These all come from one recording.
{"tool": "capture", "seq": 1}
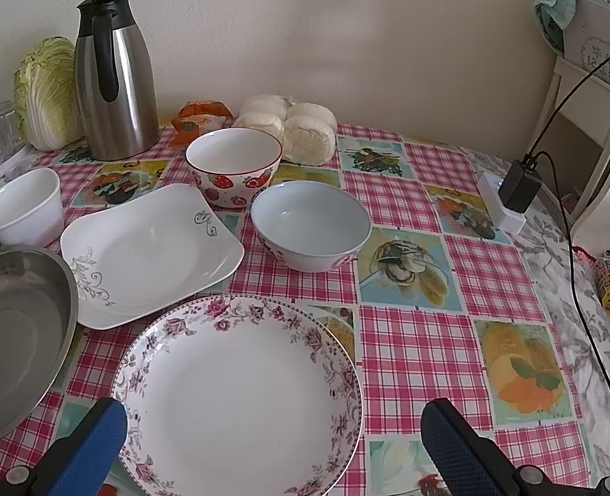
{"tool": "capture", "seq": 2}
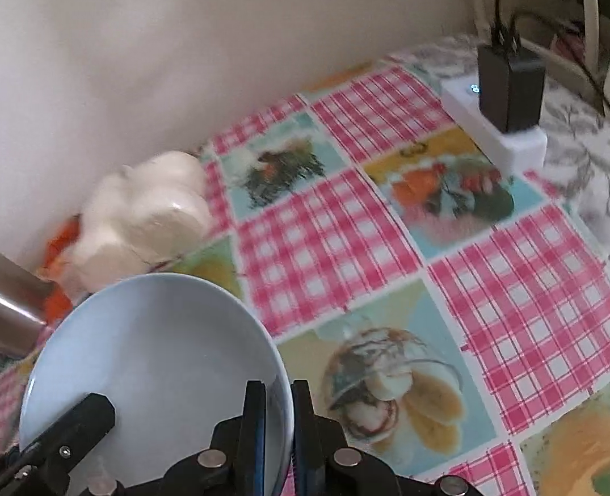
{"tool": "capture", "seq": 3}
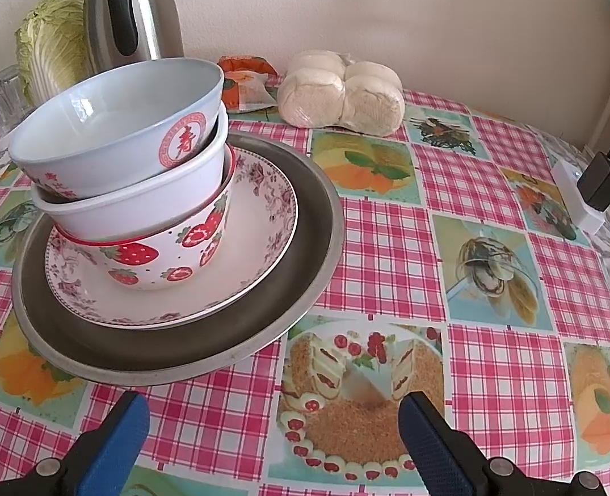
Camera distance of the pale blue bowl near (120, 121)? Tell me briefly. The pale blue bowl near (120, 121) sits about 17 centimeters away.
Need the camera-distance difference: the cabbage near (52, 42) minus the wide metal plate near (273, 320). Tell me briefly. Approximately 15 centimeters.
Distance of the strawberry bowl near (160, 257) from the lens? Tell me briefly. Depth: 17 centimeters.
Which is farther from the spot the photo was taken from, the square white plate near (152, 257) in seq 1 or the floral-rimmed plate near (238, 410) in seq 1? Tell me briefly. It would be the square white plate.
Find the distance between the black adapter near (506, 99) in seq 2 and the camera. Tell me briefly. I'd say 20 centimeters.
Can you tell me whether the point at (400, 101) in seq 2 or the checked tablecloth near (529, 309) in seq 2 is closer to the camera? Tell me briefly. The checked tablecloth near (529, 309) in seq 2.
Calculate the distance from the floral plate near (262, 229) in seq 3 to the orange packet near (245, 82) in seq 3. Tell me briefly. Around 25 centimeters, point to point.
